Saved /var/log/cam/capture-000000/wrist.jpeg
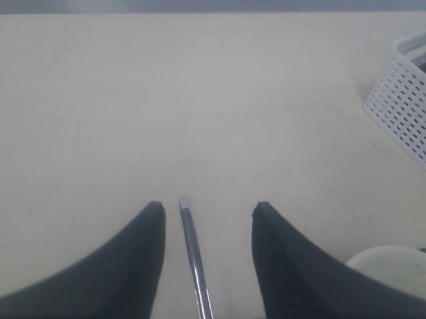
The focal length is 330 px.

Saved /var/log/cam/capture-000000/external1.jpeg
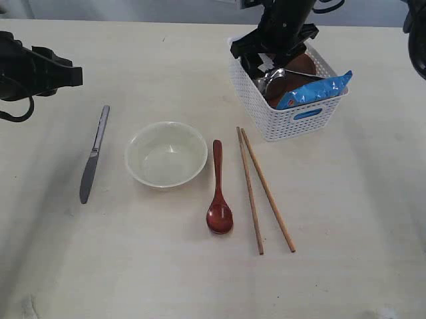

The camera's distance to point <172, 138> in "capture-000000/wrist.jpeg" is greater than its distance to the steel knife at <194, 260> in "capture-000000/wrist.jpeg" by 7.8 centimetres.
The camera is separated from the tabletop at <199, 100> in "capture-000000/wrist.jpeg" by 39.6 centimetres.
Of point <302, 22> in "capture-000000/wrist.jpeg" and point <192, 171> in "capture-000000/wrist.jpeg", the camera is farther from point <302, 22> in "capture-000000/wrist.jpeg".
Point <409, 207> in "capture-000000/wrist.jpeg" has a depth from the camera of 33.6 centimetres.
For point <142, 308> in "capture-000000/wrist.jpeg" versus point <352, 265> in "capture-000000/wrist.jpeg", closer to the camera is point <142, 308> in "capture-000000/wrist.jpeg".
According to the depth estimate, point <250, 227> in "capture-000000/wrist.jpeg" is 30.4 centimetres from the camera.
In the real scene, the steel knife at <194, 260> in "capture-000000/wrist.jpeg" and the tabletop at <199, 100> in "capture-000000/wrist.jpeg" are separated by 19.2 centimetres, point to point.
